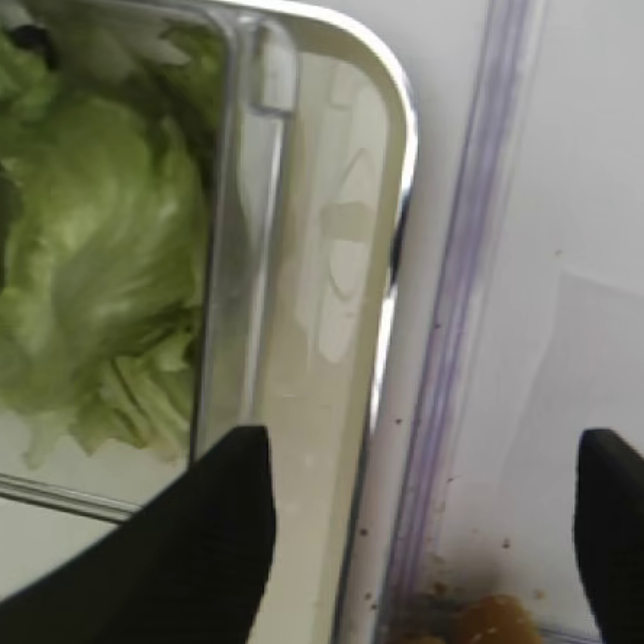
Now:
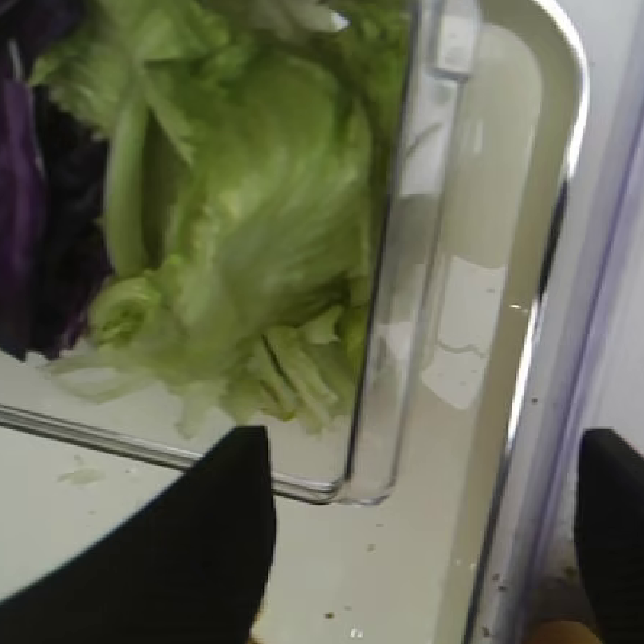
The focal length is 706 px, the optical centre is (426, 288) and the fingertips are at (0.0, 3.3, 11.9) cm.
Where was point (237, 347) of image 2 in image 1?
[72, 377]
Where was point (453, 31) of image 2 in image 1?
[273, 69]
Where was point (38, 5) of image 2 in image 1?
out of view
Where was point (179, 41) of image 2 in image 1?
out of view
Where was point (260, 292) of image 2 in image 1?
[87, 323]
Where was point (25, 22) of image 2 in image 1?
out of view
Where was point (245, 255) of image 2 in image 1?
[71, 287]
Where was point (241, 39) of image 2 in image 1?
[48, 80]
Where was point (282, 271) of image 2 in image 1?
[107, 303]
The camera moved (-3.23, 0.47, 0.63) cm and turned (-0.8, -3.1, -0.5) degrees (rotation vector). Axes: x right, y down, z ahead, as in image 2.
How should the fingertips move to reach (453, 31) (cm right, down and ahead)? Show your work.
In image 1: (273, 69)
Lens distortion: small
Corrected for the turn = (273, 69) rotated by (0.8, 3.1, 0.5) degrees = (314, 59)
Disparity in x = 314 − 453 = -139 px
Pixels from centre = 314 − 426 = -112 px
Depth = (focal length × move right − pixels from centre × move ahead) / disparity = (706 × (-3.23) − (-112) × 0.63) / (-139) = (-2280.38 − (-70.56)) / (-139) = -2209.82 / (-139) = 15.9 cm
Right of the camera = (x − centre x) × depth / focal length = (453 − 426) × 15.9 / 706 = 0.6 cm
Down from the camera = (y − centre y) × depth / focal length = (31 − 288) × 15.9 / 706 = -5.8 cm
Offset = (right, down, depth) − fingertips = (0.6, -5.8, 15.9) − (0.0, 3.3, 11.9) = (0.6, -9.1, 4.0) cm
Between the fingers? no
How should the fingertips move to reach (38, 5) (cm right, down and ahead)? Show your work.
In image 1: out of view, so can't triangulate
Estimated depth ≈ 18.5 cm
Right of the camera ≈ -10.0 cm
Down from the camera ≈ -7.3 cm
Offset = (right, down, depth) − fingertips = (-10.0, -7.3, 18.5) − (0.0, 3.3, 11.9) = (-10.0, -10.6, 6.6) cm
Between the fingers? no
